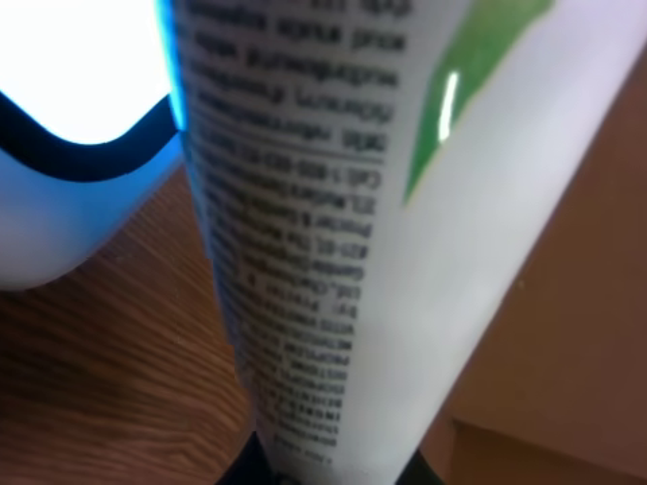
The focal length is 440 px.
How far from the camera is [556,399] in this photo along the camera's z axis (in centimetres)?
43.6

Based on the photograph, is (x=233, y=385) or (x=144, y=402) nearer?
(x=144, y=402)

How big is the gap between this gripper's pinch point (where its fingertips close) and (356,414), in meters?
0.031

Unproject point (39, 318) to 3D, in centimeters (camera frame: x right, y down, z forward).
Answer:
(-8.4, 2.3, 13.2)

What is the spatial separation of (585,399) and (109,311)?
43.3 cm

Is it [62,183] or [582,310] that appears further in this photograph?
[582,310]

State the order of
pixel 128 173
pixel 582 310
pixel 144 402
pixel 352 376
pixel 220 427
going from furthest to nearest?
pixel 582 310 > pixel 220 427 > pixel 144 402 > pixel 128 173 > pixel 352 376

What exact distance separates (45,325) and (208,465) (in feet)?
0.352

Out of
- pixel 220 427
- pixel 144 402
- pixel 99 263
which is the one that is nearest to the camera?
pixel 99 263

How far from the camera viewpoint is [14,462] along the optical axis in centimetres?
13.1

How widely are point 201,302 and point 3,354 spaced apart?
0.073 meters

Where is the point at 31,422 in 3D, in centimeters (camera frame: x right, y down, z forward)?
(-8.8, 5.4, 13.4)

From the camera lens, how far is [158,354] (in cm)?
17.1

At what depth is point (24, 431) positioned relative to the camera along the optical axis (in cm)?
13.2

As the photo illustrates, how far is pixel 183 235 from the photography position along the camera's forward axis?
6.88 inches

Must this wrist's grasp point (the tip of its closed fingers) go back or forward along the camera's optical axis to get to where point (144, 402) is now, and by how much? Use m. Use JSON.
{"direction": "forward", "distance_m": 0.073}

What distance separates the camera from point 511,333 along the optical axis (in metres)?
0.373

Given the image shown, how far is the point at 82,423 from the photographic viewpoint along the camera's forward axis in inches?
5.82

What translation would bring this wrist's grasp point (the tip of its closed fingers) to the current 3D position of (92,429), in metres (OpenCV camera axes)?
(-0.082, 0.029, 0.056)

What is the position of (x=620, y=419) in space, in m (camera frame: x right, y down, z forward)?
(0.288, 0.172, 0.410)

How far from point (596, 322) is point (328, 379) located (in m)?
0.318

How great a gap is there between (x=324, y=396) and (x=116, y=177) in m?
0.055

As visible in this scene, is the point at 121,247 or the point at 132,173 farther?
the point at 121,247

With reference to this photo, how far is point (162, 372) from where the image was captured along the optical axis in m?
0.174

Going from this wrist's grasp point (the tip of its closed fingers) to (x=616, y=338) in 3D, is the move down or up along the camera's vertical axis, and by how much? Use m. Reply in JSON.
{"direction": "down", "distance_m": 0.037}

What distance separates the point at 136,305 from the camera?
0.160 meters
